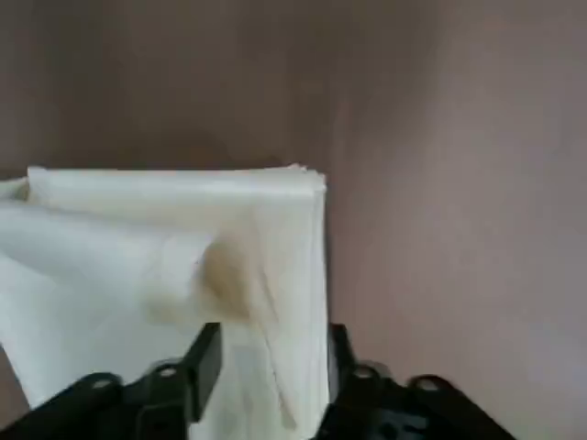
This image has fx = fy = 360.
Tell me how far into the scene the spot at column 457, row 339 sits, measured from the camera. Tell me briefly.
Looks like 35.2 cm.

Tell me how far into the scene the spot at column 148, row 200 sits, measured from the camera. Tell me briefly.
Looks like 20.3 cm.

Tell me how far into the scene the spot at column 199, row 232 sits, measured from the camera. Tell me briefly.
Looks like 20.0 cm.

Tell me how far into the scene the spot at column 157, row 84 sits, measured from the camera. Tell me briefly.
Looks like 21.9 cm.

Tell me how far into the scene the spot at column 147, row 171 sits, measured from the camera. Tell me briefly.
Looks like 21.7 cm.

